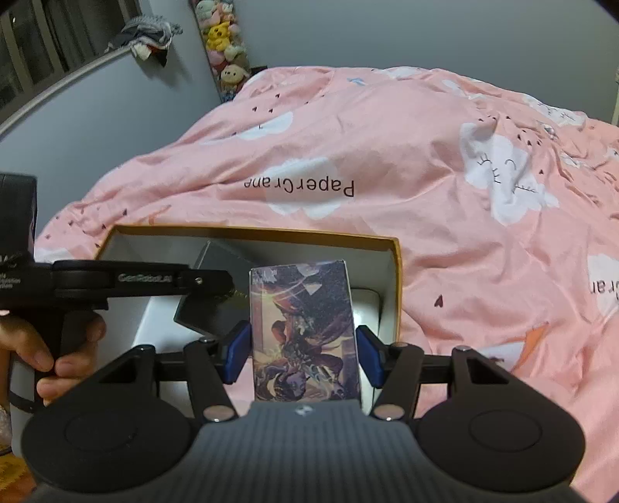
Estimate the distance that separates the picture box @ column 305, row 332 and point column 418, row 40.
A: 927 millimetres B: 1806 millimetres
B
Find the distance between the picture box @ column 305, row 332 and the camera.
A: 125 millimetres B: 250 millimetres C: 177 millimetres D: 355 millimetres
A
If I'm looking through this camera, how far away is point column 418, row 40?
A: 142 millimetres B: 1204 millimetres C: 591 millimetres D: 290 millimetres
B
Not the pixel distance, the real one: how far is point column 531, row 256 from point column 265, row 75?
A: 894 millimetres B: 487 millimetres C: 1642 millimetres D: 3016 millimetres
A
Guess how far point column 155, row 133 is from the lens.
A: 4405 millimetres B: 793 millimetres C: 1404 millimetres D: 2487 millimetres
C
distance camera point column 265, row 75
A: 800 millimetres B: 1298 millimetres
A
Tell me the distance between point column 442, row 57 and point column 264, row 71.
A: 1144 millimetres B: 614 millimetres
A
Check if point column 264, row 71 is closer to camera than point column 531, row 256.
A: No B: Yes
A
